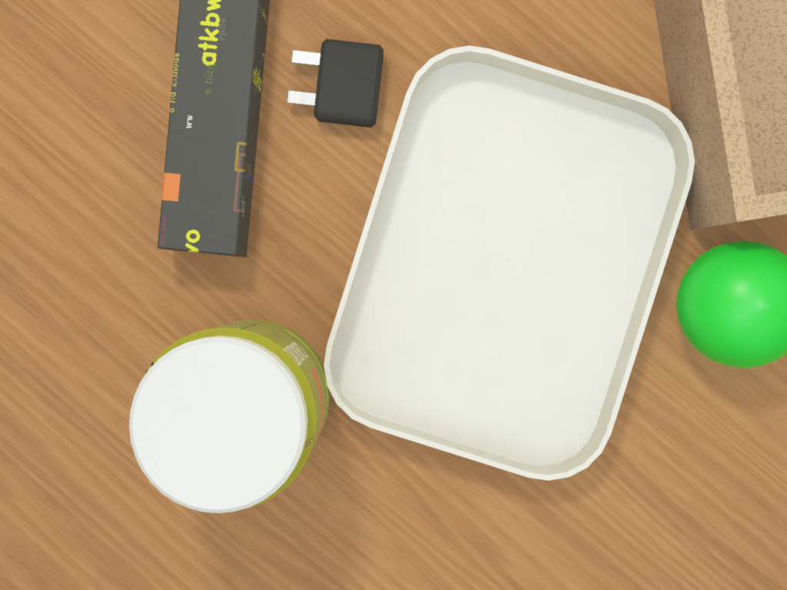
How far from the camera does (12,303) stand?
55.2cm

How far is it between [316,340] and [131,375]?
4.15 inches

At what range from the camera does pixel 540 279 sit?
0.55 m

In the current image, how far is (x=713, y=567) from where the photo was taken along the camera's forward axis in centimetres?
55.4

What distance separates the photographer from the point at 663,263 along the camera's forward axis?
52.3cm

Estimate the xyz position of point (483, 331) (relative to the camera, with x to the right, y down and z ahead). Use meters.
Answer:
(0.050, 0.020, 0.549)

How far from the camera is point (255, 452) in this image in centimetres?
43.2

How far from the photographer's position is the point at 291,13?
0.55m

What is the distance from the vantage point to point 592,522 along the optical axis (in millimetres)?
554

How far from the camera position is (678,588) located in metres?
0.55

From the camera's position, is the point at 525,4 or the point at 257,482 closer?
the point at 257,482

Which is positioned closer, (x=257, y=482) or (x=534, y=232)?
(x=257, y=482)

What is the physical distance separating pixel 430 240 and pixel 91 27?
223 millimetres

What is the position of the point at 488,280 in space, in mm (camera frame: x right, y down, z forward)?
(53, -8, 549)

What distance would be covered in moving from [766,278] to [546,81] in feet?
0.52

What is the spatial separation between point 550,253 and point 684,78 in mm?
116
